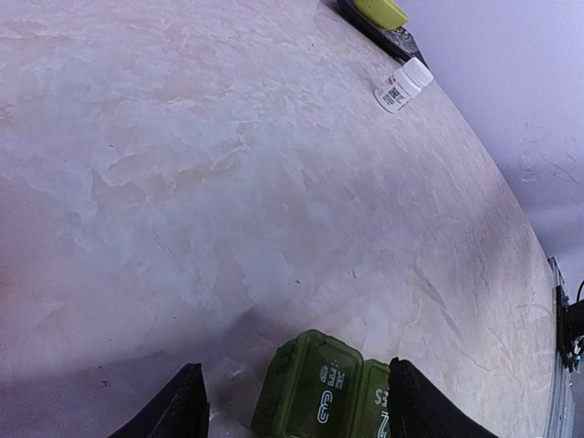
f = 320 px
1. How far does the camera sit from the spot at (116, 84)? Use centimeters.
13.4
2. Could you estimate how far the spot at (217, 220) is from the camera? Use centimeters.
13.4
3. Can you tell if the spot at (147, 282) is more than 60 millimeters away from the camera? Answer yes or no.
Yes.
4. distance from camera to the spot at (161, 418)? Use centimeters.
6.2
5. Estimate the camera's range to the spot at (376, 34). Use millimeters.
418
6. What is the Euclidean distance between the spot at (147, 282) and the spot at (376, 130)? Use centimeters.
22.7
